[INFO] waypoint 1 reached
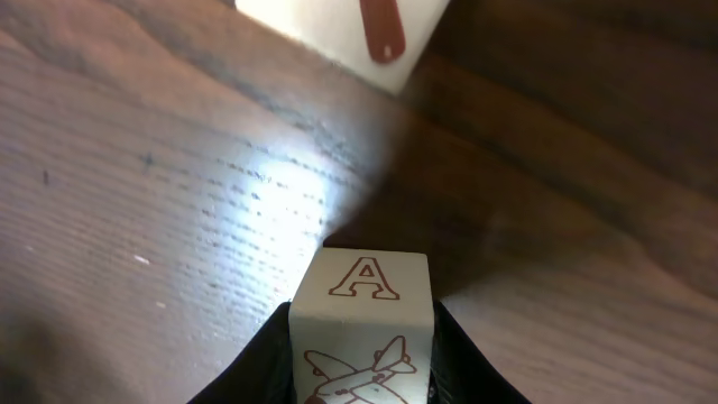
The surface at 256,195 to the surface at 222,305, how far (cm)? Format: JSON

{"value_cm": 4.3}

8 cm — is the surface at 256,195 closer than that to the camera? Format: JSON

{"value": false}

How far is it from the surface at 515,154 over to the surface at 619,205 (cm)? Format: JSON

{"value_cm": 2.8}

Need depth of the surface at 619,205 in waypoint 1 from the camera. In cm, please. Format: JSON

{"value_cm": 8.6}

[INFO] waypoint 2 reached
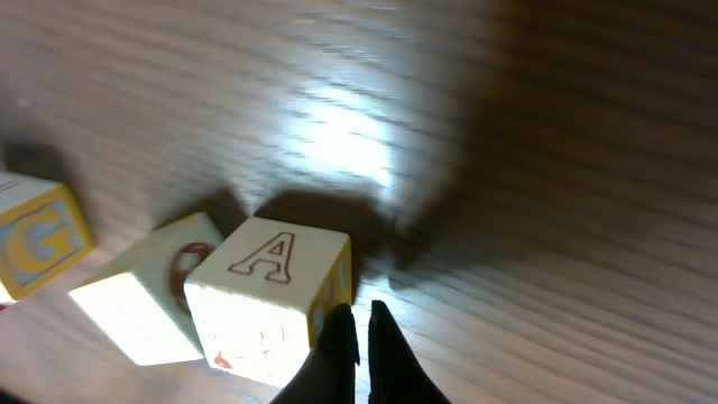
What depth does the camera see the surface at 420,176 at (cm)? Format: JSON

{"value_cm": 8.3}

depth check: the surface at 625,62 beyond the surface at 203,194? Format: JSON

{"value": false}

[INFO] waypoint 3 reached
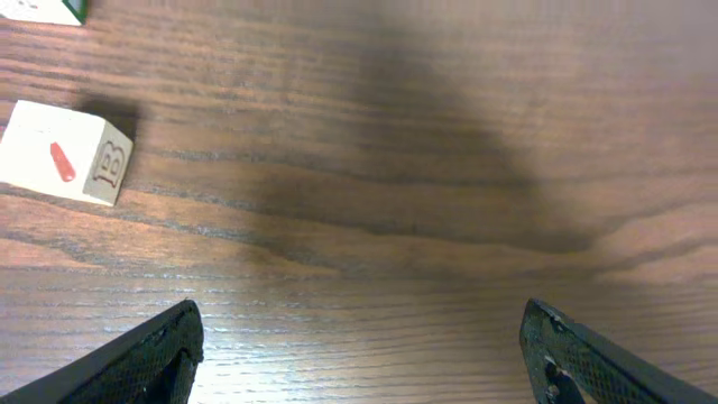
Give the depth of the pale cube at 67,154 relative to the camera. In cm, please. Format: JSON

{"value_cm": 14.0}

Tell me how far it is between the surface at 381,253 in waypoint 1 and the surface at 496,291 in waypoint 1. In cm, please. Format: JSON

{"value_cm": 3.3}

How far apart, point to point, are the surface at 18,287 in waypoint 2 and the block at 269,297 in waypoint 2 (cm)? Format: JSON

{"value_cm": 9.6}

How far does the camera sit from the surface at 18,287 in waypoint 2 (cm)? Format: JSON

{"value_cm": 11.4}

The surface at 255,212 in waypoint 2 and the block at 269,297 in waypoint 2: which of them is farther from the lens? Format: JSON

{"value": "surface at 255,212 in waypoint 2"}

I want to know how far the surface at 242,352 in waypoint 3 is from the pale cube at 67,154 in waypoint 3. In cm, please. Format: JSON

{"value_cm": 10.8}

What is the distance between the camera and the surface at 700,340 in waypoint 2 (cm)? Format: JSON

{"value_cm": 8.2}

